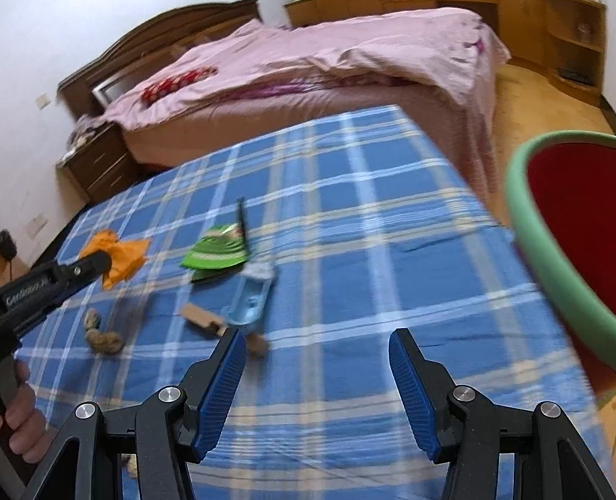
The estimated depth of pixel <487, 211> from the camera is 20 centimetres.
The depth of pixel <108, 160> is 153 centimetres.
The actual distance between pixel <249, 102> and pixel <108, 160> is close to 116 centimetres.
